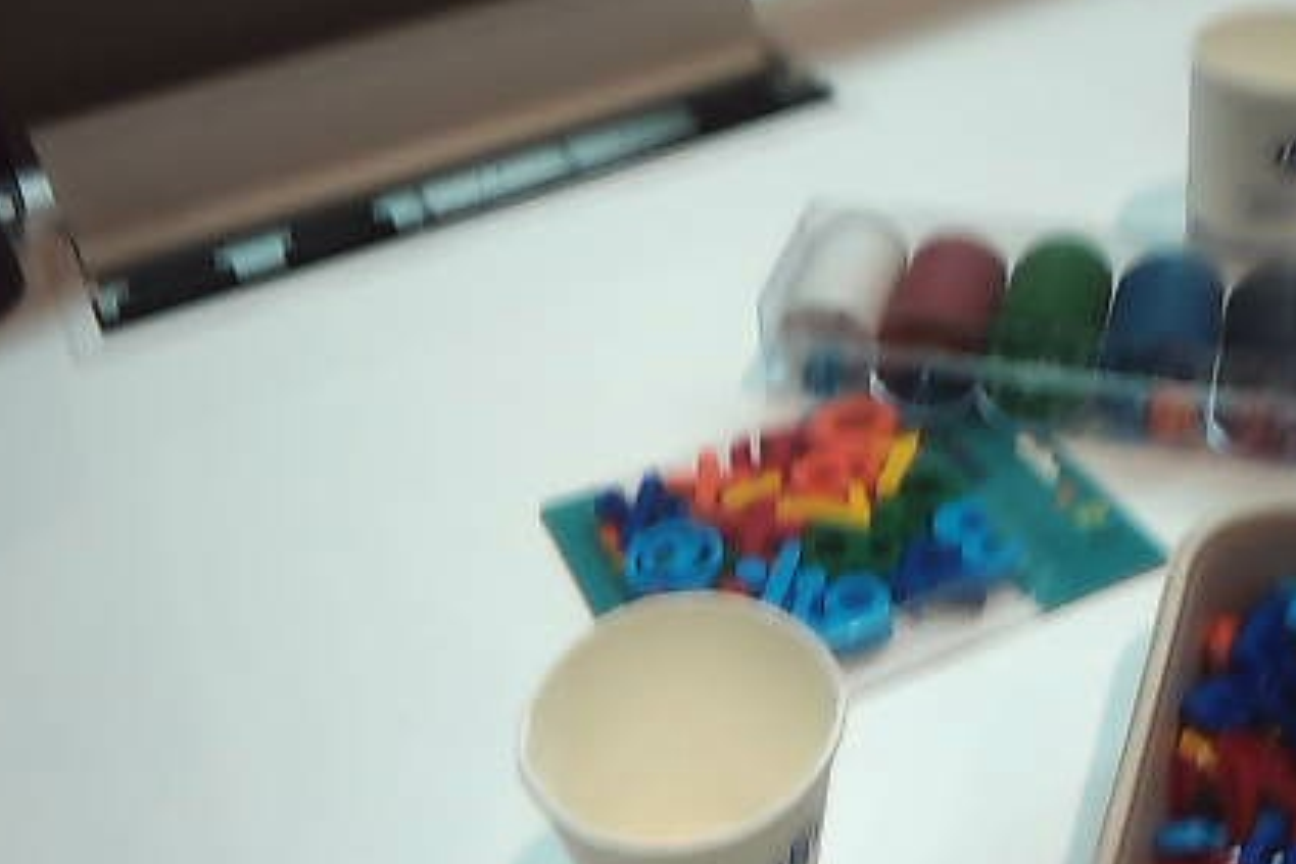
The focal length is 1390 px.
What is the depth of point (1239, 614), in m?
0.406
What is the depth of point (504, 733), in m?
0.426
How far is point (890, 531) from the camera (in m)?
0.460
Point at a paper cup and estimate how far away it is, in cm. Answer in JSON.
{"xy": [681, 730], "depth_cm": 36.1}
